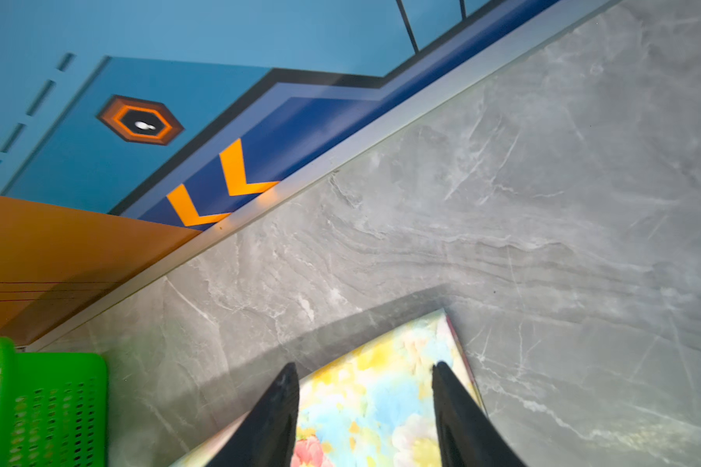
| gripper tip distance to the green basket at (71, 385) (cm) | 44.1 |
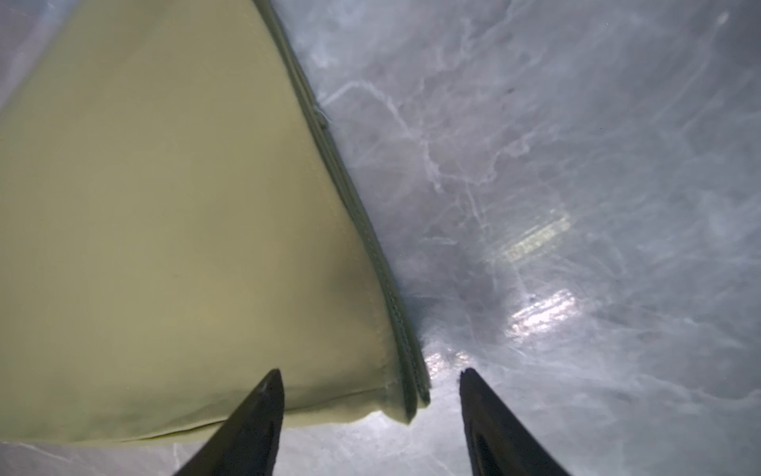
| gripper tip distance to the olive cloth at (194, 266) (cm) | 11.0 |
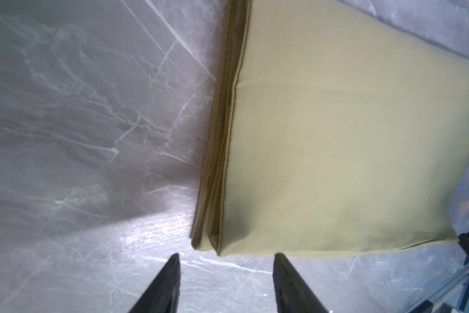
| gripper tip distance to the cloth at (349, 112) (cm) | 13.0 |
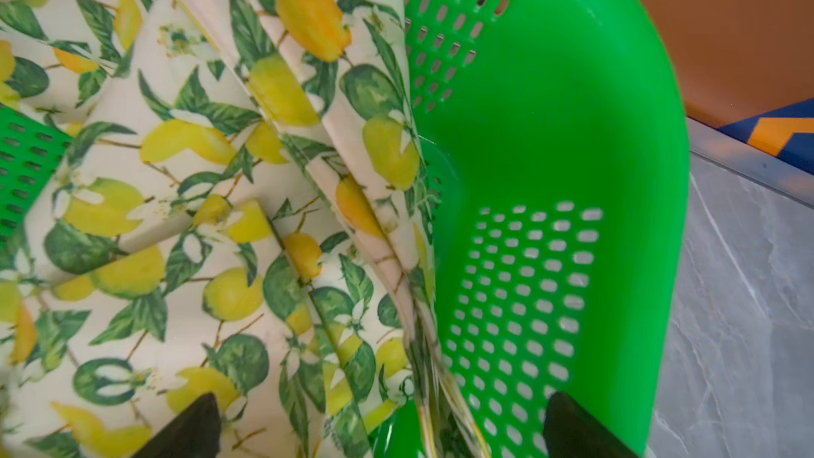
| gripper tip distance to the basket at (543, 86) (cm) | 12.1 |
